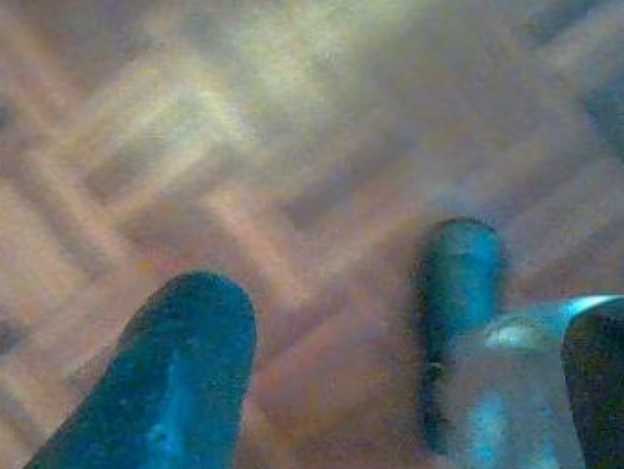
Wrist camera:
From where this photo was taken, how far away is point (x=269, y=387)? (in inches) 25.9in.
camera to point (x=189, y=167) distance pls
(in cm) 65.9cm.
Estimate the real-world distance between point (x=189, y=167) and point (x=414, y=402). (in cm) 28.6cm.
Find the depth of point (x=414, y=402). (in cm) 64.0cm.
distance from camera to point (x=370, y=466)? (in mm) 647mm.
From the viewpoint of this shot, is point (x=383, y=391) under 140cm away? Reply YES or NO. YES.
